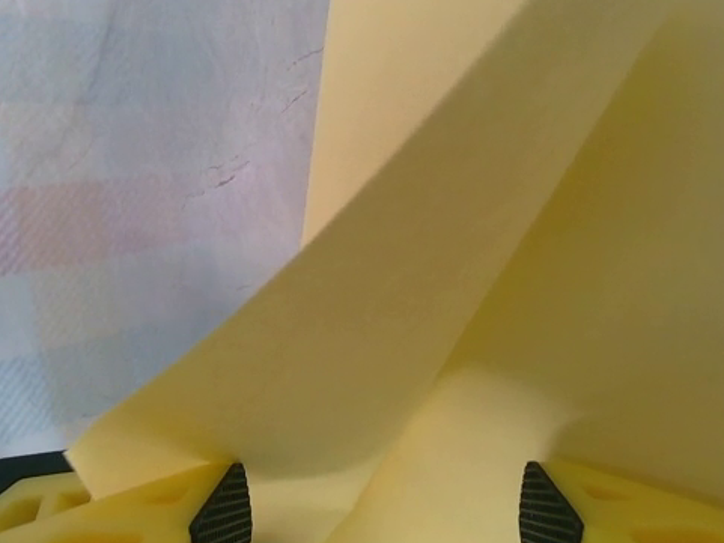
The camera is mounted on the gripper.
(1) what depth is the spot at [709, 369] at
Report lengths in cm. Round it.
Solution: 7 cm
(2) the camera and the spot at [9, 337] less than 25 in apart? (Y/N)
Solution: Y
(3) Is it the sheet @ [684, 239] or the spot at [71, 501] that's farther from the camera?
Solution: the spot at [71, 501]
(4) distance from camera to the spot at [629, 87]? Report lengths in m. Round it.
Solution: 0.07 m
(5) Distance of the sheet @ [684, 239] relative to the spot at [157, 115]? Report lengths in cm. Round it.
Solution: 15 cm
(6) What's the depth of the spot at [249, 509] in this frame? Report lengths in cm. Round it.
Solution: 9 cm
